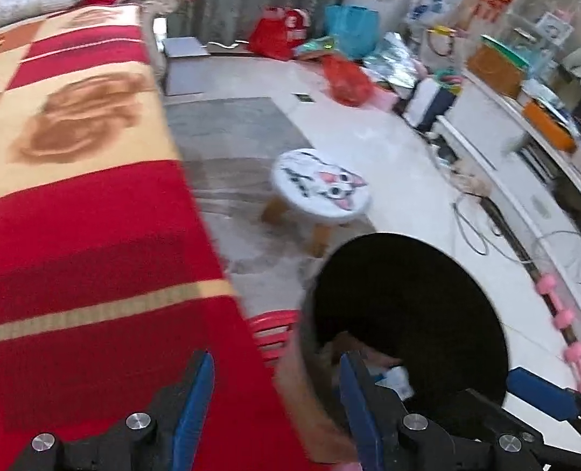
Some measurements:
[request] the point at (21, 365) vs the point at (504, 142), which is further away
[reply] the point at (504, 142)
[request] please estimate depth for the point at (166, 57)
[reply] around 3.9 feet
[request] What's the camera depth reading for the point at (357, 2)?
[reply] around 5.8 feet
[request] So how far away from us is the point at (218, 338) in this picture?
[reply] around 0.6 feet
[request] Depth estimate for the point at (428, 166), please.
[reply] around 4.7 feet
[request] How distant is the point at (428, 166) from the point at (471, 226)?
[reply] around 1.2 feet
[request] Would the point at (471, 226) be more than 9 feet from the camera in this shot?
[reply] no
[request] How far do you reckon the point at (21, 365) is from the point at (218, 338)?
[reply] around 0.4 feet
